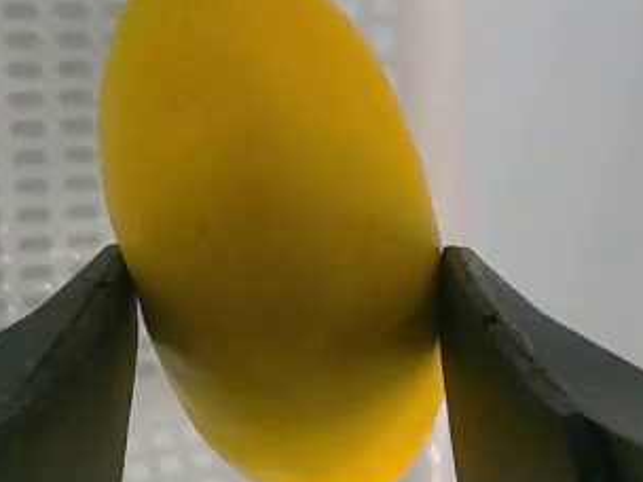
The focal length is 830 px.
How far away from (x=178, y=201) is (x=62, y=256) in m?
0.17

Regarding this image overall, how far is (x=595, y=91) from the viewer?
0.35 meters

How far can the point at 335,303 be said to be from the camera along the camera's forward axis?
0.13m

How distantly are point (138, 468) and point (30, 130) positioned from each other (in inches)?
4.50

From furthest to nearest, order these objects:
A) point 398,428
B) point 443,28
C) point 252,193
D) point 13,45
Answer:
point 443,28 → point 13,45 → point 398,428 → point 252,193

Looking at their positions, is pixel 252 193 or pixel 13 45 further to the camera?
pixel 13 45

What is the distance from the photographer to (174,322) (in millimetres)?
131

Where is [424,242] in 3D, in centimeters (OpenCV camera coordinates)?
(1.6, 0.0, 13.6)

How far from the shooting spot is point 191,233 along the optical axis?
0.407 feet

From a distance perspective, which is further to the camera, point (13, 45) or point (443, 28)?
point (443, 28)

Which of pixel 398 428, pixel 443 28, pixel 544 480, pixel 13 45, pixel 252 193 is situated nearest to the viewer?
pixel 544 480

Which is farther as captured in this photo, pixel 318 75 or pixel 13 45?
pixel 13 45

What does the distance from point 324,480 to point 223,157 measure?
6.2cm

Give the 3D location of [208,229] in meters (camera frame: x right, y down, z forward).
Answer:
(-0.017, -0.002, 0.123)

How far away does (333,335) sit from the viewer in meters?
0.13

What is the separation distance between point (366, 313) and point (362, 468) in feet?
0.11

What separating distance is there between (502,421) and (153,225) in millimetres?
59

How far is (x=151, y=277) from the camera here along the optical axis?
13.0 centimetres

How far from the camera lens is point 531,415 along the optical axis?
0.09 m

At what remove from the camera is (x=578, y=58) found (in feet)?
1.12

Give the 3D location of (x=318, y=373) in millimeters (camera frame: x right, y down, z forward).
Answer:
(-1, 20, 132)

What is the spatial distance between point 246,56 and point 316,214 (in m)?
0.03

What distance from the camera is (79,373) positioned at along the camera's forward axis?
100 mm
